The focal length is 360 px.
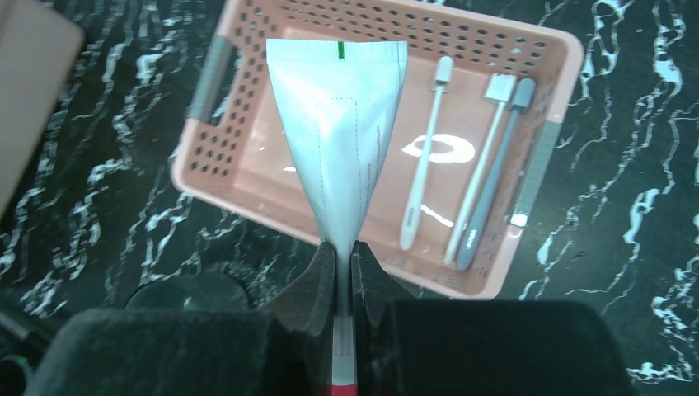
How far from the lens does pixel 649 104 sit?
0.312m

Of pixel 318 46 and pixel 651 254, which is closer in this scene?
pixel 318 46

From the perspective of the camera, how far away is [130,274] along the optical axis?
431 mm

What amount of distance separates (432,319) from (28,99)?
1.898ft

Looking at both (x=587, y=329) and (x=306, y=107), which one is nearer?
(x=587, y=329)

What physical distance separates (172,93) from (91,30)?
160mm

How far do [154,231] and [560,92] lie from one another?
1.433 ft

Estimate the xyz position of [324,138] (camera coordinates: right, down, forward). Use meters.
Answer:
(-0.009, -0.021, 0.122)

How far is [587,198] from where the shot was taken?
0.320 m

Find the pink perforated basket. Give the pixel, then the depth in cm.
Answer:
(540, 157), 25.5 cm

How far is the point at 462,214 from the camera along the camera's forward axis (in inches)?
13.27

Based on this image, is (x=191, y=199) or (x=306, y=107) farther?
(x=191, y=199)

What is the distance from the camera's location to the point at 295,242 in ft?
1.260

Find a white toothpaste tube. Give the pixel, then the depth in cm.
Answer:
(340,124), 12.2 cm

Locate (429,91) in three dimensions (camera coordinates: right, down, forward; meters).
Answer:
(0.079, -0.110, 0.356)

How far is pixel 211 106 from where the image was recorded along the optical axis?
33.3 centimetres

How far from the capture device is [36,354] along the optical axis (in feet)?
1.503

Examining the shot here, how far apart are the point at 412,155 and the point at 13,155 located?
49.6 cm

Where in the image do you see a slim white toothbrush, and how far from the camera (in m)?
(423, 165), 0.350 m

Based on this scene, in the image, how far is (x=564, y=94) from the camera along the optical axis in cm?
25.3
